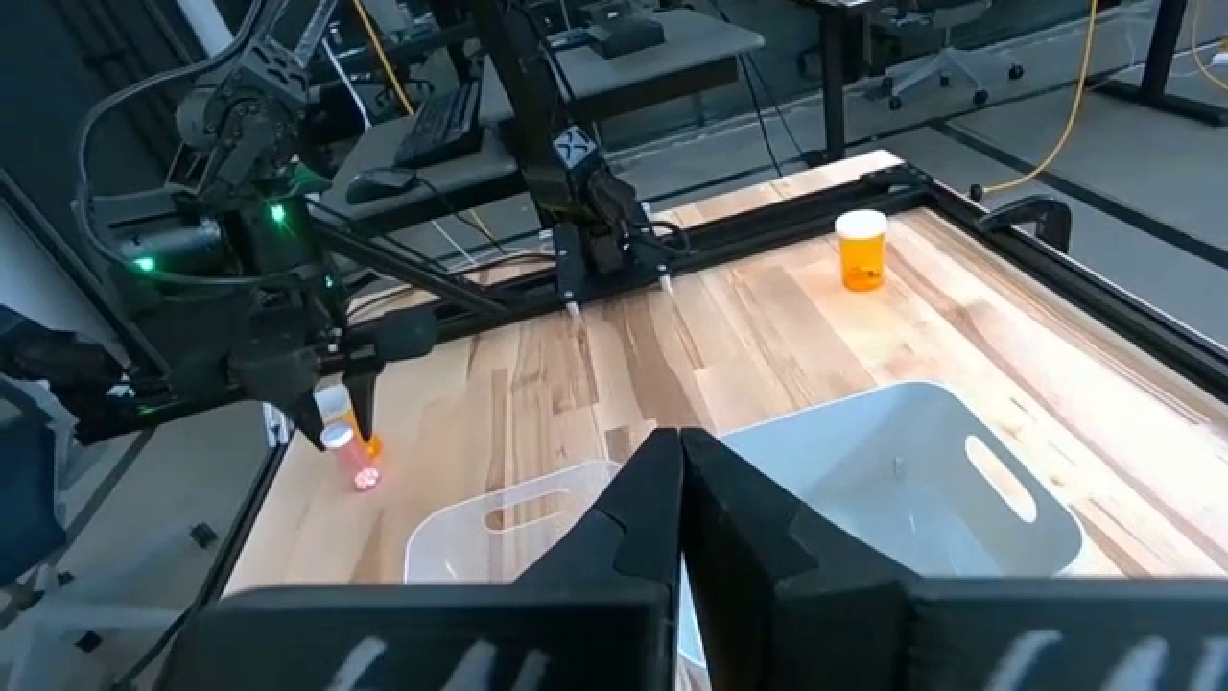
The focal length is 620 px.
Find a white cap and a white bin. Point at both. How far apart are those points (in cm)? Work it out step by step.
White cap: pixel (858, 223), depth ≈ 58.3 cm
White bin: pixel (868, 453), depth ≈ 39.8 cm
Difference in the image plane ≈ 19.5 cm
Depth difference = 58.3 - 39.8 = 18.5 cm
Distance = sqrt(difference in the image plane^2 + depth difference^2) = sqrt(19.5^2 + 18.5^2) = 26.9 cm
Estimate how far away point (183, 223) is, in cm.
36.4
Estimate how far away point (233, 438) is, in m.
2.271
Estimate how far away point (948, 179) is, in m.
2.630
